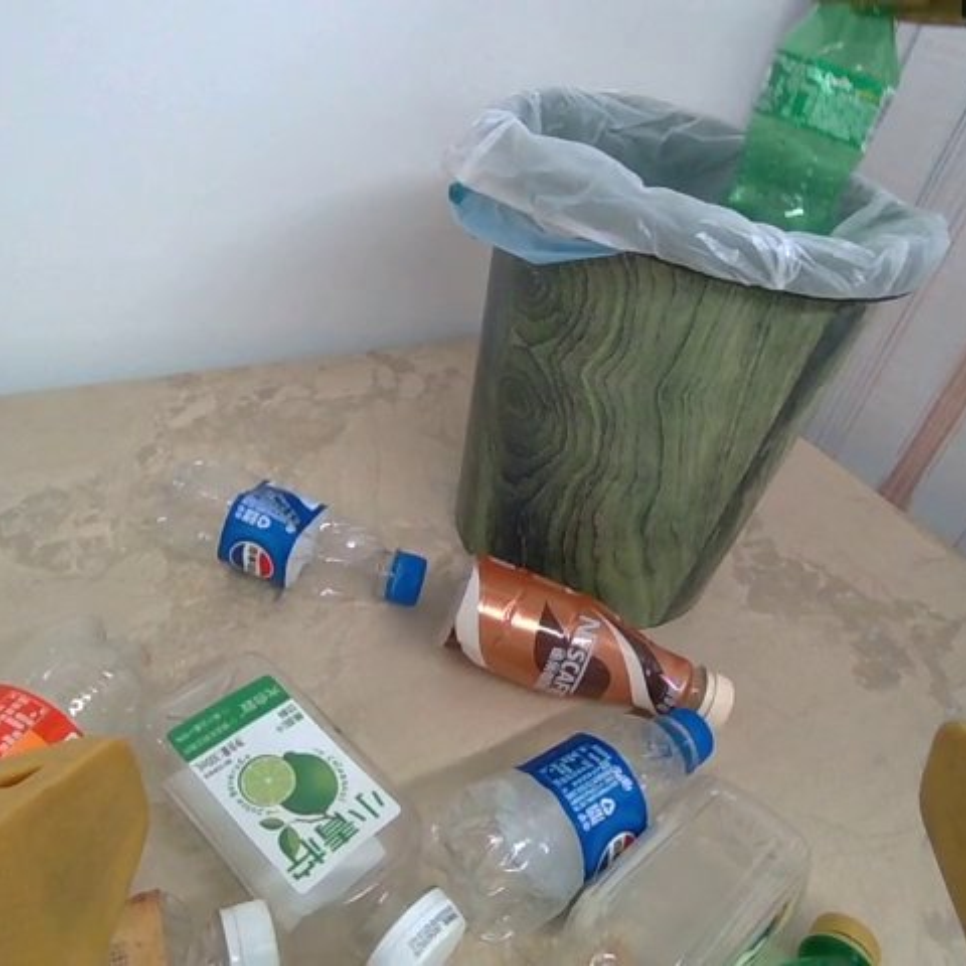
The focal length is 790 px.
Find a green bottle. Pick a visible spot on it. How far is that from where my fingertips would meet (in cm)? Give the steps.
Where the fingertips would meet: pixel (525, 764), depth ≈ 9.4 cm
Green bottle: pixel (834, 71), depth ≈ 37.2 cm
Ahead = object depth - fingertip depth = 37.2 - 9.4 = 27.8 cm
Right of the fingertips ≈ 15.0 cm
Down from the fingertips ≈ -22.9 cm
Straight-line distance = sqrt(ahead^2 + right^2 + down^2) = sqrt(27.8^2 + 15.0^2 + (-22.9)^2) = 39.0 cm
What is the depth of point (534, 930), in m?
0.317
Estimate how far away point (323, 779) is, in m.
0.328
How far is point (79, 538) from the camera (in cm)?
45.7
